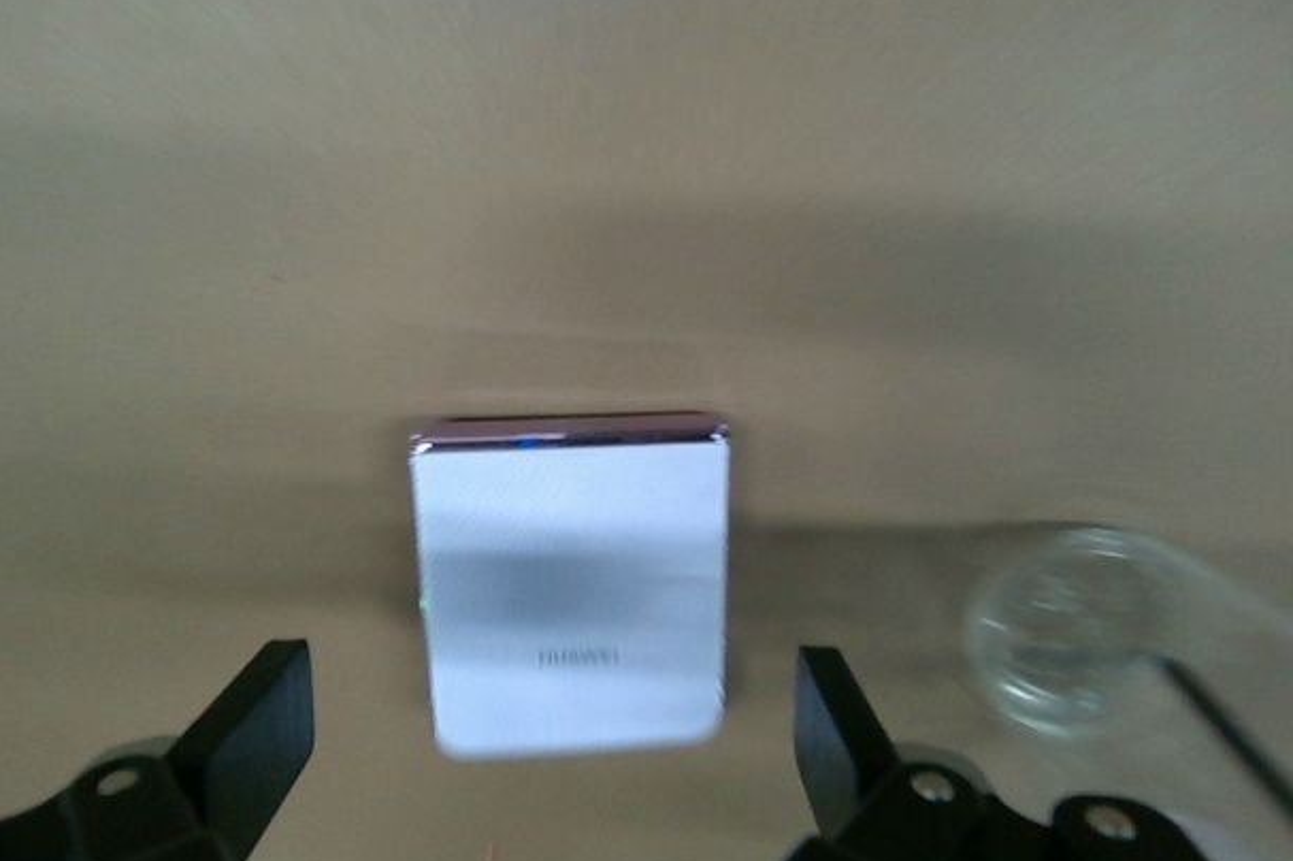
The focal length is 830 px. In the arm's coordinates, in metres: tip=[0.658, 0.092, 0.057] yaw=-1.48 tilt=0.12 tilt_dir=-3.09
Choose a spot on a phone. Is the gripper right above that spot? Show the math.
Phone: pixel (571, 587)
Spot straight below the gripper: (572, 560)
Error right in the picture ≈ -0.001 m
Error up in the picture ≈ -0.007 m
Picture right, in the arm's axes = (cos(yaw), sin(yaw)) = (cos(-1.48), sin(-1.48)) = (0.091, -0.996)
Picture up, in the arm's axes = (-sin(yaw), cos(yaw)) = (0.996, 0.091)
Move = error right × picture right + error up × picture up = -0.001 × (0.091, -0.996) + (-0.007) × (0.996, 0.091) = (-0.007, 0.000) m
Goal = tip + move = (0.658, 0.092) + (-0.007, 0.000) = (0.651, 0.092) m
Distance to move = √((-0.007)² + 0.000²) = 0.007 m
Lined up (within 0.02 m)? 0.007 < 0.02, so yes
